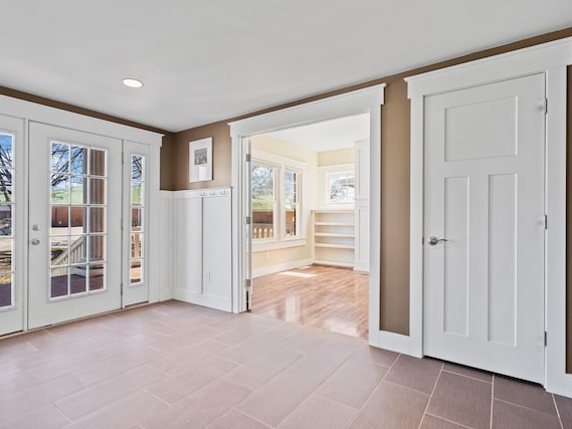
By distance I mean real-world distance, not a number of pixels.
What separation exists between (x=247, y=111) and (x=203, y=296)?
2348 millimetres

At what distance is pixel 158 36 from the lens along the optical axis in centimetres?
216

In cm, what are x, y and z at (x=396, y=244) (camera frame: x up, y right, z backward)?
(-26, 93, -283)

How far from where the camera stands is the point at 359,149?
21.1ft

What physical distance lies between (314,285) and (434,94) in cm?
352

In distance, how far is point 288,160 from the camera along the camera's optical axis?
6.58m

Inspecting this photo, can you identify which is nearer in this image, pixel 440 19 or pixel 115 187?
pixel 440 19

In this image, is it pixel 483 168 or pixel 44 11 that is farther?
pixel 483 168

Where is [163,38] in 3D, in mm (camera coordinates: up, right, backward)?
(1180, -825, -2187)

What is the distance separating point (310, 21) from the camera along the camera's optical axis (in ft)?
6.73

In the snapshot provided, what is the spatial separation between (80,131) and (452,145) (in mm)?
3695

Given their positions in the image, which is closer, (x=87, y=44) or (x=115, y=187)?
(x=87, y=44)

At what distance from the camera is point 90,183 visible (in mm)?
3642

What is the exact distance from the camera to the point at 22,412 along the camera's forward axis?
1.87m

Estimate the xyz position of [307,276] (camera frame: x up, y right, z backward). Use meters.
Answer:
(-1.16, 0.38, -6.13)

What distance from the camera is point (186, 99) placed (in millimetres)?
3343

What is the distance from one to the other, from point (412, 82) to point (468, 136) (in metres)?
0.62

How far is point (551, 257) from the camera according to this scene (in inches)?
87.3

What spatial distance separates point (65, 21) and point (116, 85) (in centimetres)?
100

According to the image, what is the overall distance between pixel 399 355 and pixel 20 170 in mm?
3852

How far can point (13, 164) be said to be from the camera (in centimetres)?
307

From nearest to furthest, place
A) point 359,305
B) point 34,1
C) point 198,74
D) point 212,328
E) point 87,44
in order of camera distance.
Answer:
point 34,1, point 87,44, point 198,74, point 212,328, point 359,305

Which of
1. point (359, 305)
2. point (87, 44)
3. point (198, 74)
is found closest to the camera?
point (87, 44)
